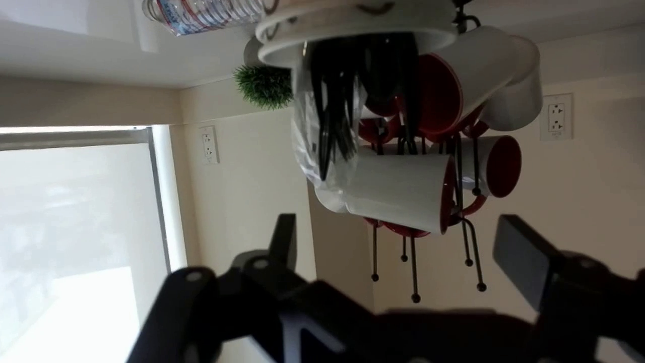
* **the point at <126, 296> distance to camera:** 1.117 m.
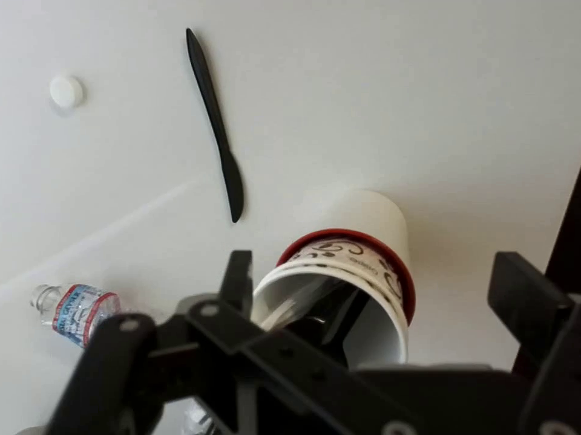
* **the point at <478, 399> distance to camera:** 0.087 m.
